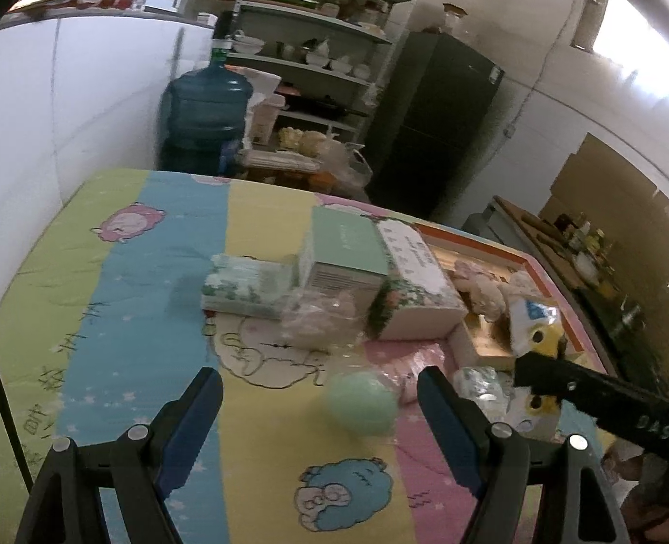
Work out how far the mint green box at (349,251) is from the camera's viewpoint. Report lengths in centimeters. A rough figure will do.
25 cm
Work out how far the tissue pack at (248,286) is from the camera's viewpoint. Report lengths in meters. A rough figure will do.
0.24 m
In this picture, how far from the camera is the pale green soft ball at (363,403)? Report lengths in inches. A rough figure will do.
7 in
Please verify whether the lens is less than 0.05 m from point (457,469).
no
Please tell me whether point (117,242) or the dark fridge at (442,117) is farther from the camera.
the dark fridge at (442,117)
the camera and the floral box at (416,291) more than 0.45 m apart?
no
